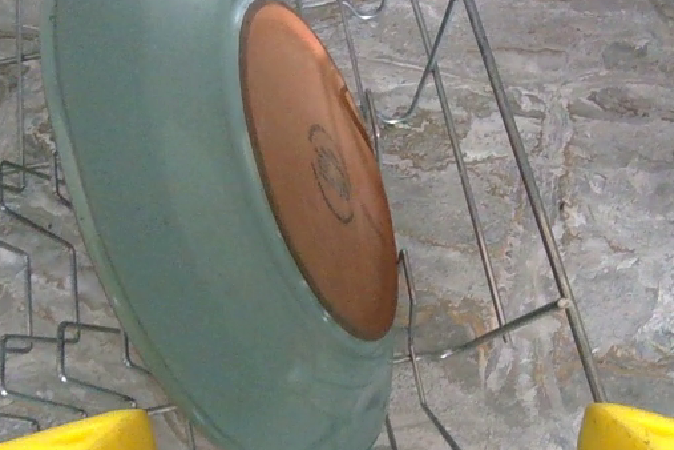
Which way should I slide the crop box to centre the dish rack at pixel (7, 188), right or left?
left
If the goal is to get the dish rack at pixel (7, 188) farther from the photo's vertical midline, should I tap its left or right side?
right
